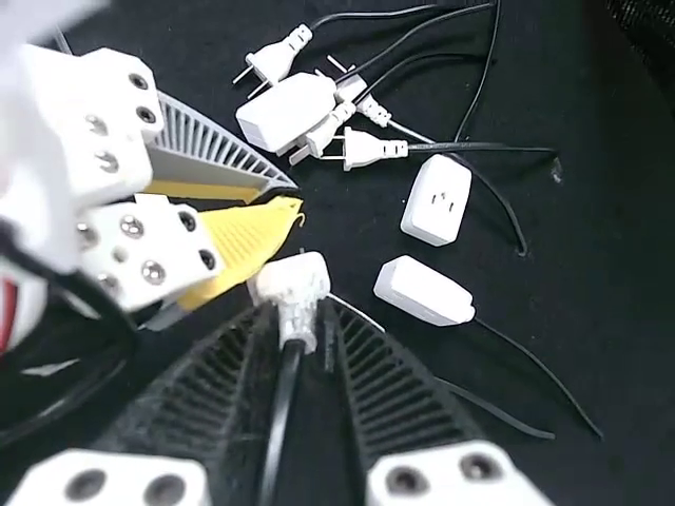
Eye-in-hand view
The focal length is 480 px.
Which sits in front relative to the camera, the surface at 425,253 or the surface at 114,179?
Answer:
the surface at 114,179
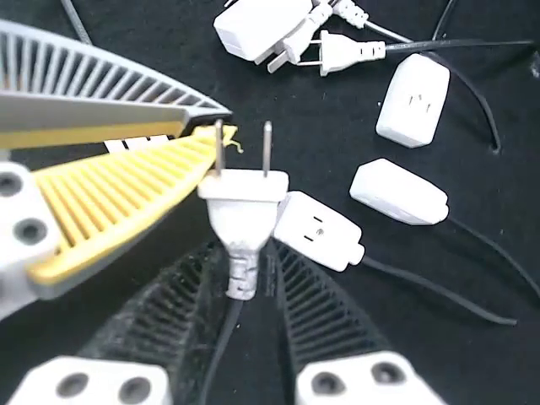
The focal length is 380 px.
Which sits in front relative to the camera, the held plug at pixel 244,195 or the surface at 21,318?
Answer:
the held plug at pixel 244,195
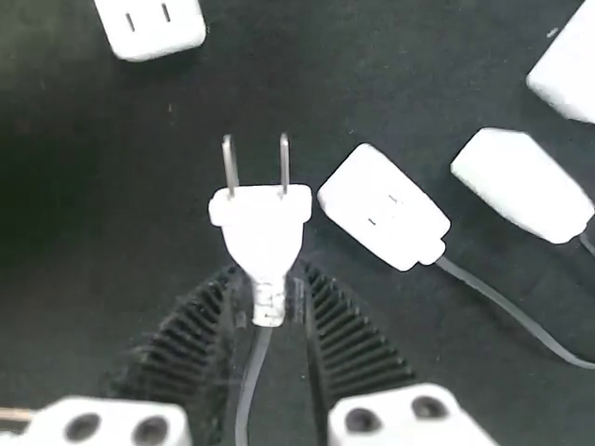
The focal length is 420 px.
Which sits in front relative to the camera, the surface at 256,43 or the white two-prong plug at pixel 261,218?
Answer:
the white two-prong plug at pixel 261,218
